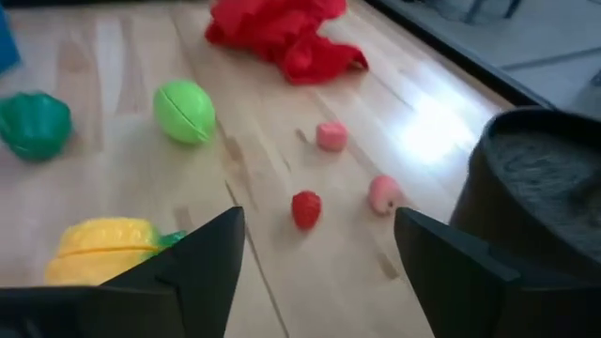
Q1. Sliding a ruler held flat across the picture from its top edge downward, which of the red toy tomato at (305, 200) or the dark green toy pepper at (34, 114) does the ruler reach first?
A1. the dark green toy pepper

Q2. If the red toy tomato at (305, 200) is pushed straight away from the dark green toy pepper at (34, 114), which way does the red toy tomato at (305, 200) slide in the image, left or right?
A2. right

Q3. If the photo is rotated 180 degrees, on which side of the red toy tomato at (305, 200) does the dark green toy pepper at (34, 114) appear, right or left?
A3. right

